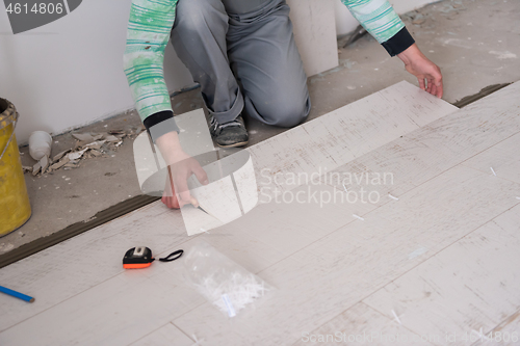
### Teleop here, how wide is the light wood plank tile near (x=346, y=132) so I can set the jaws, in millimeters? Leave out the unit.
178

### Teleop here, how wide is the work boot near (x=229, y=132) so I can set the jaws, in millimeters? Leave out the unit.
125

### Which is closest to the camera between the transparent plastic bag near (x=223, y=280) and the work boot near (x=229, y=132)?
transparent plastic bag

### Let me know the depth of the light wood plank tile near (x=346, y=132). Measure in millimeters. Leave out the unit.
2454

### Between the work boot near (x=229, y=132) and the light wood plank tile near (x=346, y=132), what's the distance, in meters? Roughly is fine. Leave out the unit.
0.45

